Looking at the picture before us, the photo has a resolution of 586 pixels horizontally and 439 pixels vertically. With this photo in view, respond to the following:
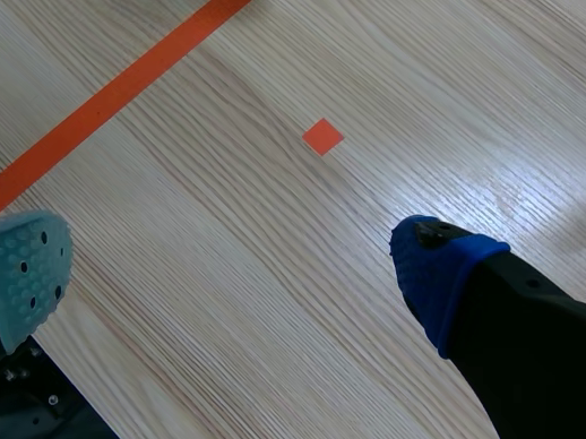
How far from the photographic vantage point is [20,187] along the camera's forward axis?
0.267m

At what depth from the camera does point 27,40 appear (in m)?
0.292

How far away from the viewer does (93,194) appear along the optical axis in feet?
0.882

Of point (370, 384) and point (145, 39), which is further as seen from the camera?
point (145, 39)

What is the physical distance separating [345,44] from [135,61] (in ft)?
0.470

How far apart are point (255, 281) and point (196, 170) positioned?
7.9cm

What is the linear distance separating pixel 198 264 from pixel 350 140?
0.404 feet

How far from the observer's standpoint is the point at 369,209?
0.276 m

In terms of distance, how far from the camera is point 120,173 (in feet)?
0.895

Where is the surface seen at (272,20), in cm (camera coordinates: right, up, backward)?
(-1.5, 13.8, -30.5)

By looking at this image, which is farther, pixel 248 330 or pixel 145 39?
pixel 145 39

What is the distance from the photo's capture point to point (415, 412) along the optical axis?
0.249 m

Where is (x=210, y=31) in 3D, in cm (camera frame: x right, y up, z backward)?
(-5.7, 13.0, -30.1)

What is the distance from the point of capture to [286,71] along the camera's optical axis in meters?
0.296

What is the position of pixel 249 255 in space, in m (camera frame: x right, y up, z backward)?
(-0.026, -0.021, -0.265)

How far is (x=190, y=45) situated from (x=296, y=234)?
0.149 m

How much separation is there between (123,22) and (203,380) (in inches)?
9.57

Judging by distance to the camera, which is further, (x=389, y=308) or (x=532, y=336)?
(x=389, y=308)

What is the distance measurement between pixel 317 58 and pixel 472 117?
11.0 centimetres

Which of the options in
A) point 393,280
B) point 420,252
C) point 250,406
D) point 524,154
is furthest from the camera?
point 524,154

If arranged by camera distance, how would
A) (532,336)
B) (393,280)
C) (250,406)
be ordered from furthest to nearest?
1. (393,280)
2. (250,406)
3. (532,336)

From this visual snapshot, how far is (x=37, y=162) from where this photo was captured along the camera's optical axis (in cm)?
27.2

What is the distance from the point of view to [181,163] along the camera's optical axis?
0.277 meters
